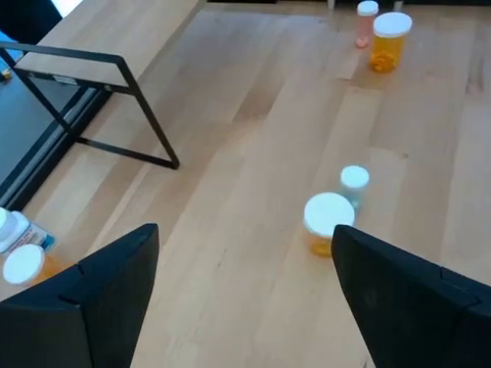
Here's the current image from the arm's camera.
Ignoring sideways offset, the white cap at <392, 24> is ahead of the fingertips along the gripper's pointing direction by 15 inches.
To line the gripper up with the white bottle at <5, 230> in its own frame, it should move 10 inches left and 5 inches down.
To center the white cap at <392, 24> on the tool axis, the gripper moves 9 inches right and 4 inches up.
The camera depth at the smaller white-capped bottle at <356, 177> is 13 inches.
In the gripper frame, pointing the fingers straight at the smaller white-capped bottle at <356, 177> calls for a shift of 5 inches right and 2 inches down.
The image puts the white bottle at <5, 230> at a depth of 15 inches.
